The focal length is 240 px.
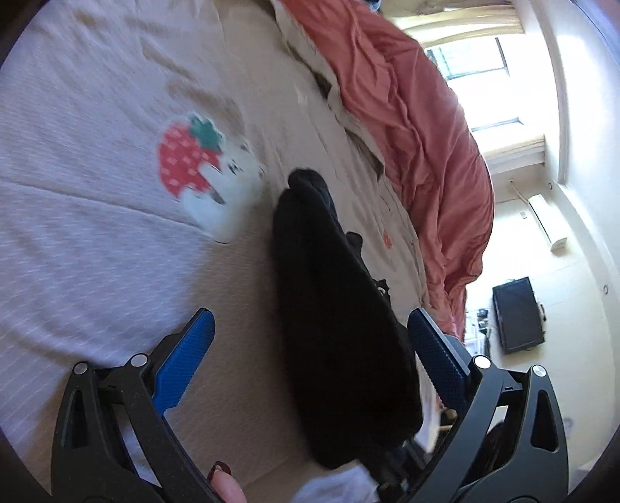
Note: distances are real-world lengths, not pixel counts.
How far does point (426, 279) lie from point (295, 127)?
697mm

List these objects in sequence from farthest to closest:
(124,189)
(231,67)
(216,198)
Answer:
1. (231,67)
2. (216,198)
3. (124,189)

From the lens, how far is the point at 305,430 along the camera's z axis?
0.456ft

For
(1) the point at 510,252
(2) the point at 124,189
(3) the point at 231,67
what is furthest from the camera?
(1) the point at 510,252

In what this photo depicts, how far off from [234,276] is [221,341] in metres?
0.041

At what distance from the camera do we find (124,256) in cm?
8.1

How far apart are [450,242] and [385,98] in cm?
57.8

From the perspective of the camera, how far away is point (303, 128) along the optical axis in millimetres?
268

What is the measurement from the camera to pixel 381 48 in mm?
408

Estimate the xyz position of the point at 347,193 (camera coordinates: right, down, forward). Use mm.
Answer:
(56, -81, 346)

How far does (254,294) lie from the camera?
14.8 centimetres

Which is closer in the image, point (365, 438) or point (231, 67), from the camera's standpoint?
point (365, 438)

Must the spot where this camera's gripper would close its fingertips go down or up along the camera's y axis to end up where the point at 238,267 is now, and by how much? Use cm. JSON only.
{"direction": "up", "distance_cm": 2.2}

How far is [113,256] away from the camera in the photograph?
0.076 metres

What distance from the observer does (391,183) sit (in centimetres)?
62.0

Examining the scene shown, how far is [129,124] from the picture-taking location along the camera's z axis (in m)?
0.089

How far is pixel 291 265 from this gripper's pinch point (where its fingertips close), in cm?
3.3

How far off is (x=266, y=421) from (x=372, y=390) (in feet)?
0.225

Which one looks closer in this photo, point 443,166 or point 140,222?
point 140,222

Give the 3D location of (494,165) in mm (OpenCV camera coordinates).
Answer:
(2454, -1086, 2332)

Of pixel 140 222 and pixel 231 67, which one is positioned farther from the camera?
pixel 231 67

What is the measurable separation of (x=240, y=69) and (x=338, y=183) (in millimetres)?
198

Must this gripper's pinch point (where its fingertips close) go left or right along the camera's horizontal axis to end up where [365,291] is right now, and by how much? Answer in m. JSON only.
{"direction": "right", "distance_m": 0.032}

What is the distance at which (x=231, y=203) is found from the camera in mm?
151

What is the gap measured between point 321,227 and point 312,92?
0.292m

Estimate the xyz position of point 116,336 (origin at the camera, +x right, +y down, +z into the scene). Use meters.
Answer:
(-0.077, 0.036, 0.067)

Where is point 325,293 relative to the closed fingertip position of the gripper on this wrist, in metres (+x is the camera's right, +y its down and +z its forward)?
(0.009, -0.007, 0.010)
